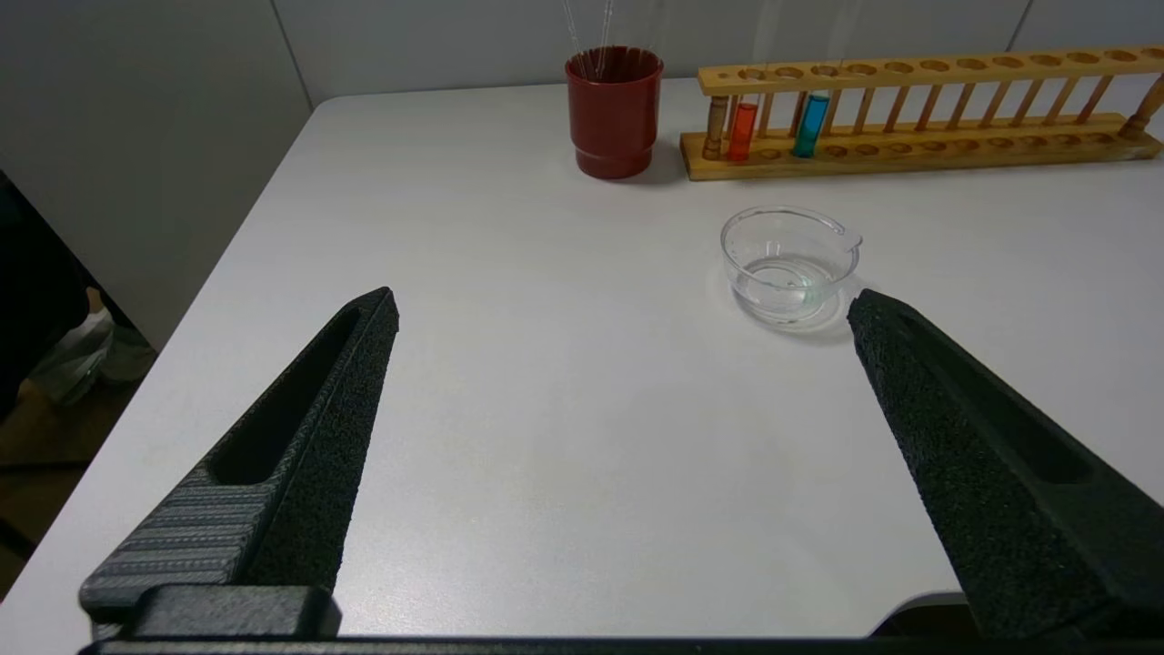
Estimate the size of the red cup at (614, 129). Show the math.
True span ≈ 11.3 cm
Opposite edges: (614, 46), (614, 178)
Apparent span = 178 - 46 = 132 px
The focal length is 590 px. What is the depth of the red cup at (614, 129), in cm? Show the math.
Distance = focal length · true span / apparent span = 590 · 11.3 / 132 = 50.5 cm
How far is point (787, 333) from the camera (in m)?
0.385
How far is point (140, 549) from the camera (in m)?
0.067
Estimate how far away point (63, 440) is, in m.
1.320
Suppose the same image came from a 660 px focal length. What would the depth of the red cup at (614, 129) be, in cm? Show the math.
Distance = focal length · true span / apparent span = 660 · 11.3 / 132 = 56.5 cm
